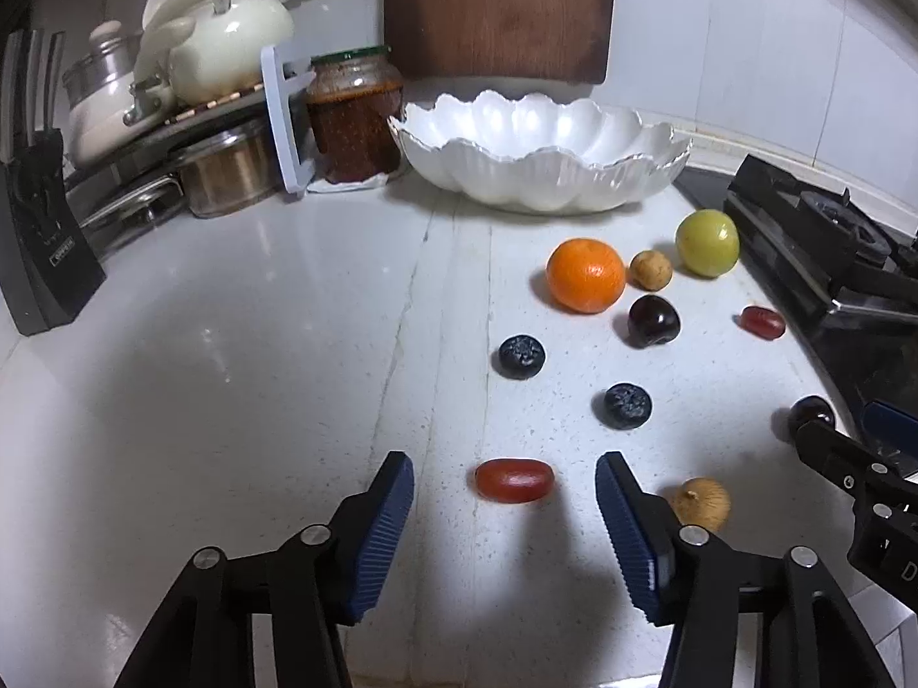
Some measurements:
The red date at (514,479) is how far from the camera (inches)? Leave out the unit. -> 5.5
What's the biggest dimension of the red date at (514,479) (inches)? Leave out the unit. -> 1.2
